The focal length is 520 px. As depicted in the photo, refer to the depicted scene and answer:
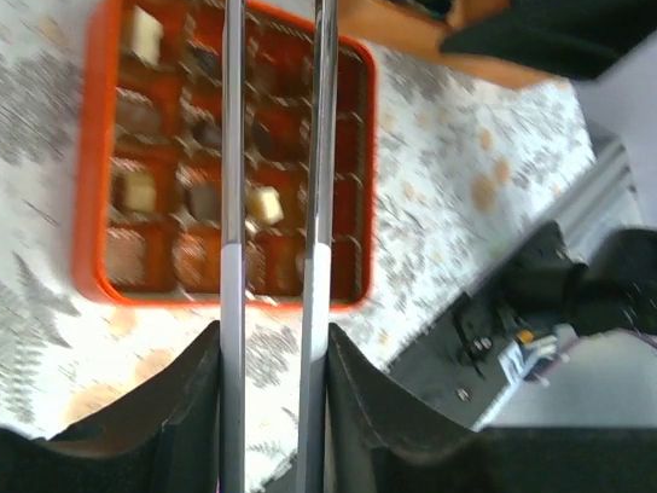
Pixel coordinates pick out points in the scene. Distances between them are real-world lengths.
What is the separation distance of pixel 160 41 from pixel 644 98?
0.636m

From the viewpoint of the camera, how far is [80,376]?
291 mm

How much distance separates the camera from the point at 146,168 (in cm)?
29.6

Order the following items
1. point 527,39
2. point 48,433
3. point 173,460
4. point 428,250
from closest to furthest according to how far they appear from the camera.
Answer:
1. point 173,460
2. point 527,39
3. point 48,433
4. point 428,250

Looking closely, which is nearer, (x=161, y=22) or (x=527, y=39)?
(x=527, y=39)

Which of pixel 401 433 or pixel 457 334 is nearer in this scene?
pixel 401 433

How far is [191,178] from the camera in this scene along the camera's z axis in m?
0.322

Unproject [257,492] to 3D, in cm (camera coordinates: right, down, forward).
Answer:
(-5.1, 17.5, 36.1)

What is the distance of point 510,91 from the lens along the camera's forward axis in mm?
582

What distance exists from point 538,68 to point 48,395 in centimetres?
31.4

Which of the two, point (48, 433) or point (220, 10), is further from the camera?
point (220, 10)

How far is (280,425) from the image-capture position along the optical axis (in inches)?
14.79

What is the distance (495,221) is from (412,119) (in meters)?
0.151

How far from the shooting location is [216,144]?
12.85 inches

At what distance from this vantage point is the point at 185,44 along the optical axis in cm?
31.3

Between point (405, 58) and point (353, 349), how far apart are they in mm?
415

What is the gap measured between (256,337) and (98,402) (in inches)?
4.53

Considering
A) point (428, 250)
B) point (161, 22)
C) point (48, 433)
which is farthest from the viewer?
point (428, 250)

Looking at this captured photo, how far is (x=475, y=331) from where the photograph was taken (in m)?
0.508

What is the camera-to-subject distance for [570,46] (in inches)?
9.99

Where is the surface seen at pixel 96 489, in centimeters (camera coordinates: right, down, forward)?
(-2.1, 2.2, 4.3)

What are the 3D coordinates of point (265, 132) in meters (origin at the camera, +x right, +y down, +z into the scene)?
(-0.042, -0.073, 0.333)

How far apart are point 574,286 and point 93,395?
413 mm
